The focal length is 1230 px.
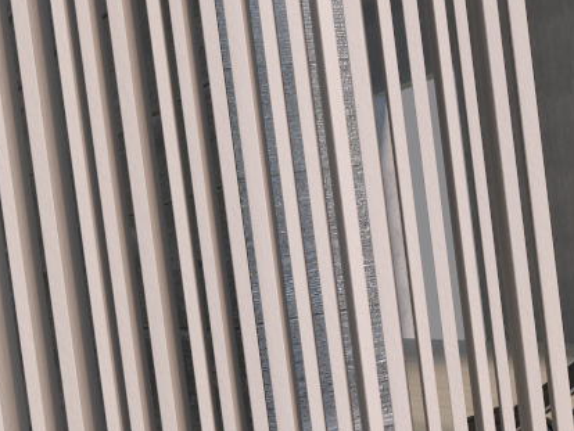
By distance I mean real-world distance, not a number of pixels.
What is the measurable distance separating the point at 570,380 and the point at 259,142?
2.47 meters

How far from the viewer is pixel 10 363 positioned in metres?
1.03

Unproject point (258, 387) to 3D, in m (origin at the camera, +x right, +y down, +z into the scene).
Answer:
(-0.03, 0.15, 1.09)

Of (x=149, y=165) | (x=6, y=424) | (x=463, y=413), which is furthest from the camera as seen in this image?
(x=463, y=413)

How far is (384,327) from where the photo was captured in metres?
1.14

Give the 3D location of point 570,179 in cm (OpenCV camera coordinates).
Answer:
(183, -23, 807)

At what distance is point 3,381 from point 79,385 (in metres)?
0.06

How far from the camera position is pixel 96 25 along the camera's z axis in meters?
1.08

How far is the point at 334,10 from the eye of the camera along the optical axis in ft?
5.64

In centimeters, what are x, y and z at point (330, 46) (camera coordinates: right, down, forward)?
(4, -15, 114)

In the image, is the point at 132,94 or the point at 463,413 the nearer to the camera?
the point at 132,94

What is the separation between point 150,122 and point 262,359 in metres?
0.60

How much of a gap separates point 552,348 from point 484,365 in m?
0.08

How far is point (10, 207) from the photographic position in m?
1.01

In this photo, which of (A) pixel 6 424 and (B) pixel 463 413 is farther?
(B) pixel 463 413

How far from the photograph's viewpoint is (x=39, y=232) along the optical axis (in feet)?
9.36

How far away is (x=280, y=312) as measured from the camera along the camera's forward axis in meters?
1.10

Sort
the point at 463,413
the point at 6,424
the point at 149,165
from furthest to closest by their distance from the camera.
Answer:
1. the point at 463,413
2. the point at 149,165
3. the point at 6,424

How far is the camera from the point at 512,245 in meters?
1.20

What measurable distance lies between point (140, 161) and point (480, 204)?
34cm

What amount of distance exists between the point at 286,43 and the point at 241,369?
1.48 feet

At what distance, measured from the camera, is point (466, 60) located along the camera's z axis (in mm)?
1197
